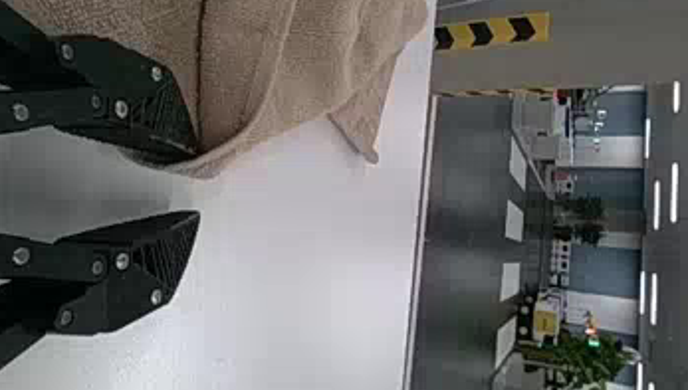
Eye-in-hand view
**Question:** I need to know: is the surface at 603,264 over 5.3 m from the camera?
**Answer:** yes

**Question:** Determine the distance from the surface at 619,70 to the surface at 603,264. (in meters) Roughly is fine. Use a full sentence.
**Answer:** The direct distance between the surface at 619,70 and the surface at 603,264 works out to 12.7 m.

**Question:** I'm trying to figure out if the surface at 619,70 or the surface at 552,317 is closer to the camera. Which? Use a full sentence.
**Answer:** Between the surface at 552,317 and the surface at 619,70, the nearer to the camera turns out to be the surface at 619,70.

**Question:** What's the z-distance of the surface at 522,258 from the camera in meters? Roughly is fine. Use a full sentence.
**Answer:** The surface at 522,258 is at a depth of 7.9 m.

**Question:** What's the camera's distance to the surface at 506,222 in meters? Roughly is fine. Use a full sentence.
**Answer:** Seen from the camera, the surface at 506,222 lies at a depth of 6.3 m.

